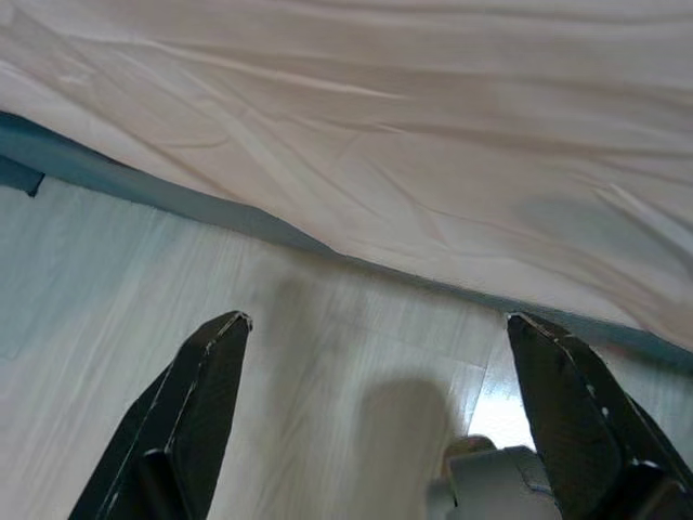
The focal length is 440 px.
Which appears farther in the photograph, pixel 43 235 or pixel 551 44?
pixel 43 235

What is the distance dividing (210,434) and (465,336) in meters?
0.412

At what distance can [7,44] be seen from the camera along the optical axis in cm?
21.8

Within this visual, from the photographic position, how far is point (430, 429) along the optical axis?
439 millimetres

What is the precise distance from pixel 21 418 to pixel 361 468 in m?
0.399

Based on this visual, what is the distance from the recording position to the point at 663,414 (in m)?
0.416

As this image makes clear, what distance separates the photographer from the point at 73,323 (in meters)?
0.537

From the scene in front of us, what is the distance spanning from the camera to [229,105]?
0.615 feet

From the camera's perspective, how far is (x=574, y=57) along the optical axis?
0.111 metres

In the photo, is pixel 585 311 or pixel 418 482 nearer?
pixel 585 311

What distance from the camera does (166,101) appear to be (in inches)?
8.01

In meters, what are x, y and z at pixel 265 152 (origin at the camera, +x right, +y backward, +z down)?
(-0.040, -0.207, -0.050)

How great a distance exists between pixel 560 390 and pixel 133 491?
2.96 inches

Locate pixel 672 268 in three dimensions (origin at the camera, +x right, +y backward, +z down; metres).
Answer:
(0.123, -0.168, 0.003)

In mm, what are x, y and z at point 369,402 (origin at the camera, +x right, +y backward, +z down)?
(19, -456, 148)

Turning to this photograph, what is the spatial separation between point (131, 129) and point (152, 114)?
0.031 meters

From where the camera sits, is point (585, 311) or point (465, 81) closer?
point (465, 81)

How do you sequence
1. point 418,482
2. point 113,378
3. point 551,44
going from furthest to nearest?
point 113,378 → point 418,482 → point 551,44

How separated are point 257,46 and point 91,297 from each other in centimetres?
50.5

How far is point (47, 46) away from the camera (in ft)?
0.674

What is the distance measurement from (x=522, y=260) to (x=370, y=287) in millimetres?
300

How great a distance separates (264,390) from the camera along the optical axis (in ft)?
1.565

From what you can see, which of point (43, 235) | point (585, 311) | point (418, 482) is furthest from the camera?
point (43, 235)
